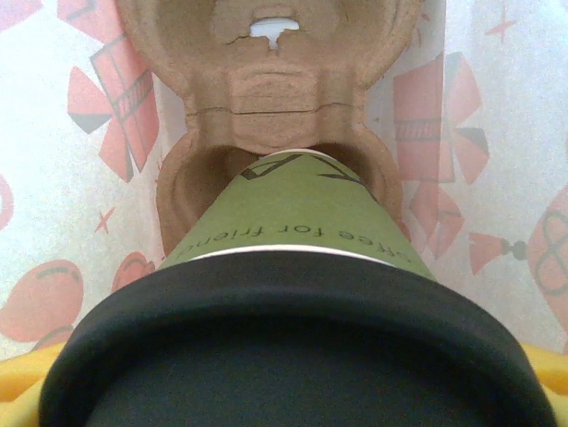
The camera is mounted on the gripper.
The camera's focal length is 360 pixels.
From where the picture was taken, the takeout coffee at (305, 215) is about 8 cm away.
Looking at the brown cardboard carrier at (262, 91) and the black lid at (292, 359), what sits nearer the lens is the black lid.
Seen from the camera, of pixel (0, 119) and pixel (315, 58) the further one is pixel (315, 58).
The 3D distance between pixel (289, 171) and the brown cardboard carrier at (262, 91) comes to 4 cm.
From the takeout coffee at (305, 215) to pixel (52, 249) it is 8 cm.
